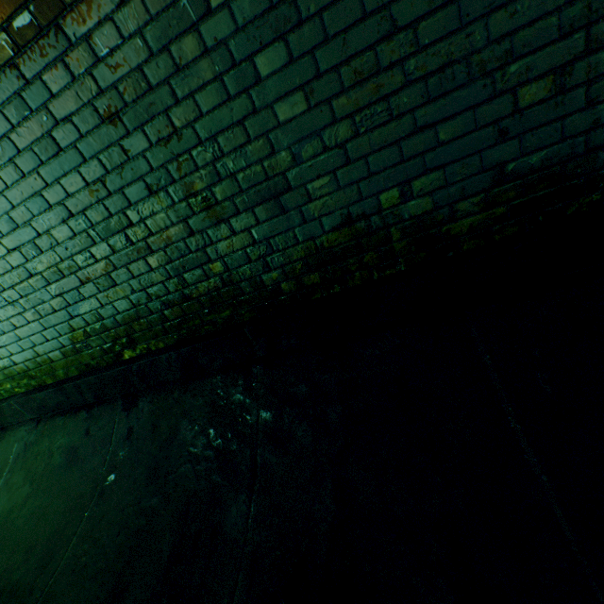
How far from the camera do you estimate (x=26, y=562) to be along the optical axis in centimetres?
187

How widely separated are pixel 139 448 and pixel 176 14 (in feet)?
7.90

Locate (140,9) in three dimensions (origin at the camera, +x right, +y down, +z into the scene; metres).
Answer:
(-0.66, -1.19, 1.23)

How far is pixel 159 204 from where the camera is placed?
167 centimetres

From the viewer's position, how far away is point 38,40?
1.32 meters

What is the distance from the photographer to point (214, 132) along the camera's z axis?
1.45m

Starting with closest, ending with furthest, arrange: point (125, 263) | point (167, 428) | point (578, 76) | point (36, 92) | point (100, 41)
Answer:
1. point (578, 76)
2. point (100, 41)
3. point (36, 92)
4. point (125, 263)
5. point (167, 428)

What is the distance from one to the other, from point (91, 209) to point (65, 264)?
493 mm

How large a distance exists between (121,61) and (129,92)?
0.37 ft

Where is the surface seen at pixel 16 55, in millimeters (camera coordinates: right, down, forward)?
(-1290, -1115, 1364)

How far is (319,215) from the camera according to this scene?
160 cm

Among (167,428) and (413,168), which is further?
(167,428)

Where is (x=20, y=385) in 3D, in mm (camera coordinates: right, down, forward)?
(-2580, 765, 2766)

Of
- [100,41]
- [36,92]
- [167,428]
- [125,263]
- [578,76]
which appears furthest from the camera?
[167,428]

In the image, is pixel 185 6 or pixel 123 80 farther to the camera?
pixel 123 80

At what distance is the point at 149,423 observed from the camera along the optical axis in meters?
2.14

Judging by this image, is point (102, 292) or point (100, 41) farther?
point (102, 292)

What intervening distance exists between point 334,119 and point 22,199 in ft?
6.01

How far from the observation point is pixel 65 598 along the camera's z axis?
157cm

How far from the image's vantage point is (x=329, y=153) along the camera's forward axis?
1.43 m

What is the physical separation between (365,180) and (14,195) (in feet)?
6.54

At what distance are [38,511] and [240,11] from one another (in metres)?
3.24

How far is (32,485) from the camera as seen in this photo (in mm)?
2332
